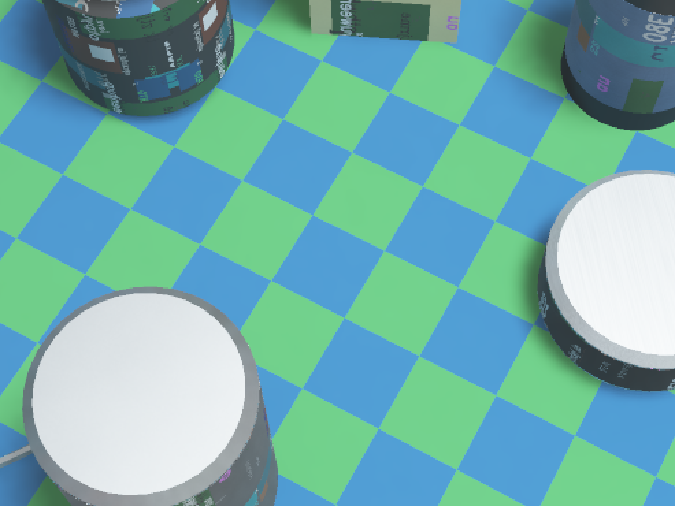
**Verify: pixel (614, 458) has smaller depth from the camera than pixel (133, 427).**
no

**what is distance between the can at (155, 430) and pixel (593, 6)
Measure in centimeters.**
25

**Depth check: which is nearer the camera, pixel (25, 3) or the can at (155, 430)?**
can at (155, 430)

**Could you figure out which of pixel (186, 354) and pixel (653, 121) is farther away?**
pixel (653, 121)

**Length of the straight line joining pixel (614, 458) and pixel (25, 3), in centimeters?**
33

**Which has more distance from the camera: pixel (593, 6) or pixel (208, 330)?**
pixel (593, 6)

